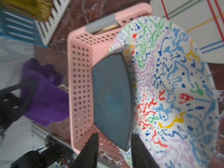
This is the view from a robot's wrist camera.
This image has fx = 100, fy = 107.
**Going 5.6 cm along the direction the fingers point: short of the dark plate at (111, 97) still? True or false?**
True.

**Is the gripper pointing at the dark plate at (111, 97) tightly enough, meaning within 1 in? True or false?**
False.

